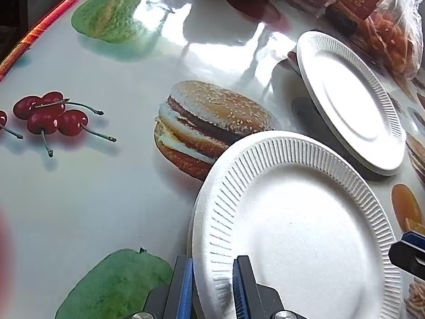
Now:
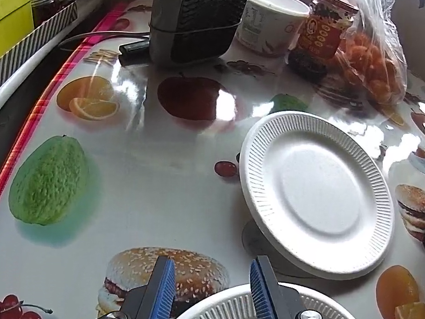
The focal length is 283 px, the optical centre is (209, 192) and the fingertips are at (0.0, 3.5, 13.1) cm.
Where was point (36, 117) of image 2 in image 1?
out of view
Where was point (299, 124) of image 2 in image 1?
[337, 50]
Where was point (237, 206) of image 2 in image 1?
[287, 86]
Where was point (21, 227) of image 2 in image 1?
[83, 39]
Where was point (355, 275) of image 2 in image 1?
[376, 170]
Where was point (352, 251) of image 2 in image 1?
[375, 153]
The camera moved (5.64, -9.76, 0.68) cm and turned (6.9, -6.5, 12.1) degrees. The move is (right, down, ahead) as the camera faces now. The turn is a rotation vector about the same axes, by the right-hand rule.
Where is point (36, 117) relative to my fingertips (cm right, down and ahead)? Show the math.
In image 1: out of view, so can't triangulate
Depth by eye ≈ 24.9 cm
Right of the camera ≈ -18.2 cm
Down from the camera ≈ -7.9 cm
Offset = (right, down, depth) - fingertips = (-18.2, -7.9, 24.9) - (0.0, 3.5, 13.1) = (-18.2, -11.4, 11.8) cm
Between the fingers? no
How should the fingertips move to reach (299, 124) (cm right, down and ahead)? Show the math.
In image 1: (337, 50)
Lens distortion: too large to triangulate
Depth by eye ≈ 27.9 cm
Right of the camera ≈ 9.4 cm
Down from the camera ≈ -7.1 cm
Offset = (right, down, depth) - fingertips = (9.4, -7.1, 27.9) - (0.0, 3.5, 13.1) = (9.4, -10.6, 14.8) cm
Between the fingers? no
